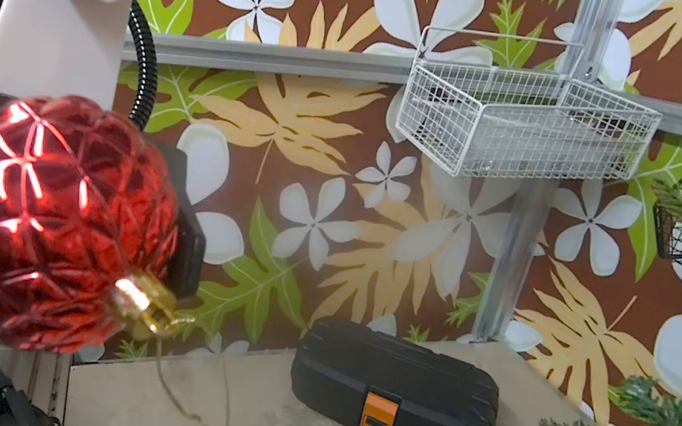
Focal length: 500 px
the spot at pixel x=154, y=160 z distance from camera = 0.108 m.
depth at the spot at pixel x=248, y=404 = 0.641 m.
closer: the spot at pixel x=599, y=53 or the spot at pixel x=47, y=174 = The spot at pixel x=47, y=174.
